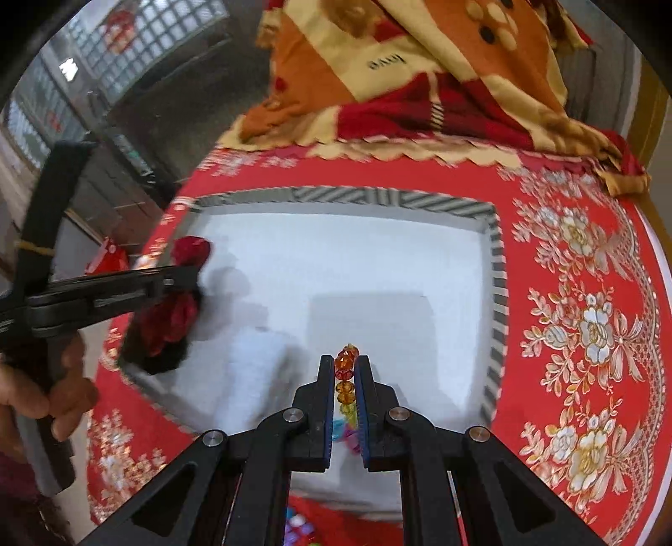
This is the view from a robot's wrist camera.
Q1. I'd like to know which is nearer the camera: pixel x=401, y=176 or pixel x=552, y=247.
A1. Pixel x=552, y=247

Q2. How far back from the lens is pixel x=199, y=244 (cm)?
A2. About 19.6 centimeters

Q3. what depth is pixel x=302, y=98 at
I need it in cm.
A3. About 31.8 centimeters

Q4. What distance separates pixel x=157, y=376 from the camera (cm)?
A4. About 21.5 centimeters

